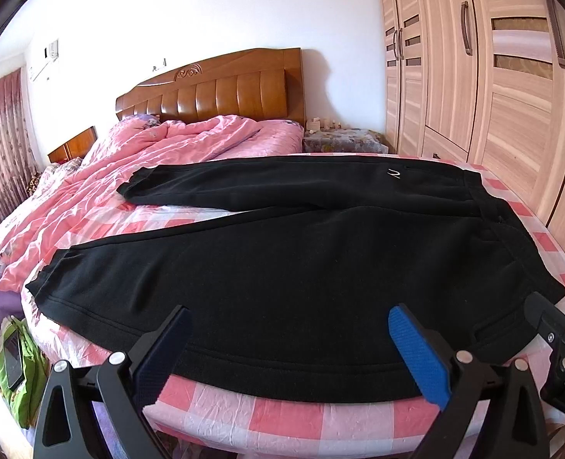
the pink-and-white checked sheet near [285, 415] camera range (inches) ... 6.0
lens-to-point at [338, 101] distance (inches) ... 61.9
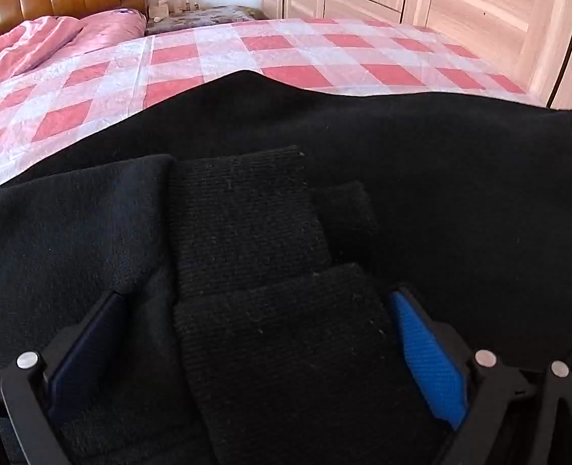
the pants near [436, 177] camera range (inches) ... 6.5
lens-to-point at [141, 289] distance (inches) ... 3.8
